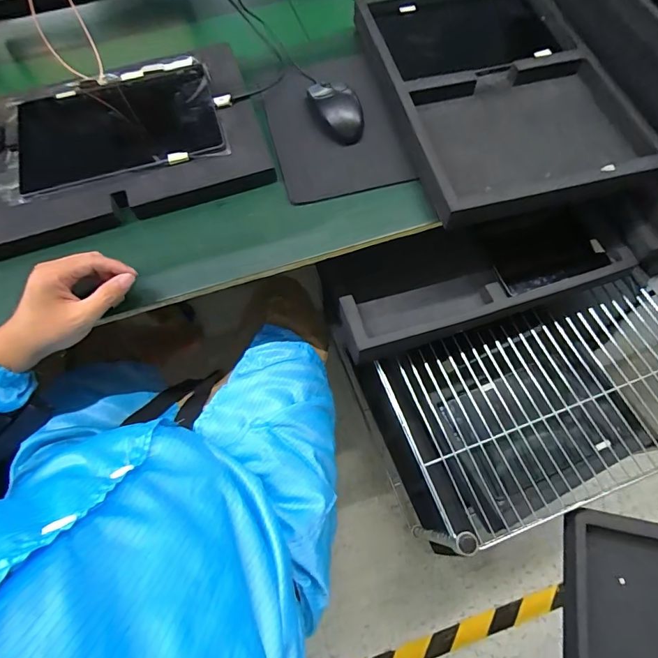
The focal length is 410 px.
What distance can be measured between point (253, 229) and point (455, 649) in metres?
0.97

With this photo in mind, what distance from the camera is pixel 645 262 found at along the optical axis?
1.861 feet

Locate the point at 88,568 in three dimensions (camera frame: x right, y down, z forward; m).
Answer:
(-0.150, 0.149, 0.258)

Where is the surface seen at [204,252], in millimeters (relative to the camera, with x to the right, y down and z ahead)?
(-148, -91, 485)

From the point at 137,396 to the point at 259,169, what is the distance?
0.36 meters

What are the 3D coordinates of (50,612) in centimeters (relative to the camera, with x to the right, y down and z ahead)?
(-14.5, 14.8, 21.6)

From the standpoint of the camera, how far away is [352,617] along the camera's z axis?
92.6 cm

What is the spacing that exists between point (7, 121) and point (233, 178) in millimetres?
307

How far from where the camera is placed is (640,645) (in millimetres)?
478

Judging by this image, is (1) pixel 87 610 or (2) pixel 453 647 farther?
(2) pixel 453 647

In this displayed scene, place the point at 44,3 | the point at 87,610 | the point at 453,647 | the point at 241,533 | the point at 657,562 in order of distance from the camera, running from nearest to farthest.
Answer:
the point at 87,610 < the point at 241,533 < the point at 657,562 < the point at 44,3 < the point at 453,647

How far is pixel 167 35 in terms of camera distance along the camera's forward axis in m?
0.68

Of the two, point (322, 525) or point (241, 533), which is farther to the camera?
point (322, 525)

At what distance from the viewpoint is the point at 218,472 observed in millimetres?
419

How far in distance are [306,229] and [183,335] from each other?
2.513ft

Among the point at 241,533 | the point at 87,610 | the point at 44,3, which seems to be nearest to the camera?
the point at 87,610

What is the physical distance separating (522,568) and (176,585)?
36.92 inches

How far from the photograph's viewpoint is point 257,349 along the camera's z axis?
0.58 metres

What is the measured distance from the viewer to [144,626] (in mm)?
245

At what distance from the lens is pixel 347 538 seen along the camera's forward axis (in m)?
0.99

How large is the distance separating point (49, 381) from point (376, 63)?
662 mm

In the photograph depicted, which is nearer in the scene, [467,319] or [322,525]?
[322,525]

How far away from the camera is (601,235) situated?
0.59 m
